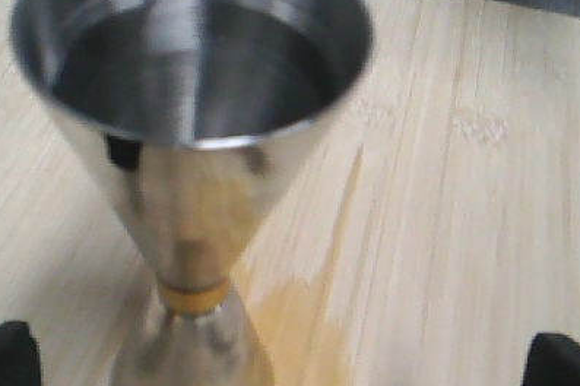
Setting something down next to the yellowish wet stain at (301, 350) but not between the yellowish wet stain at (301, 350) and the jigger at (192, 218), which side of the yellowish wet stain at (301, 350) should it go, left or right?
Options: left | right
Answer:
right
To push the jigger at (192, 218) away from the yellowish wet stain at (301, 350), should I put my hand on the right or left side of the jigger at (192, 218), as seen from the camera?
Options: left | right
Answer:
right
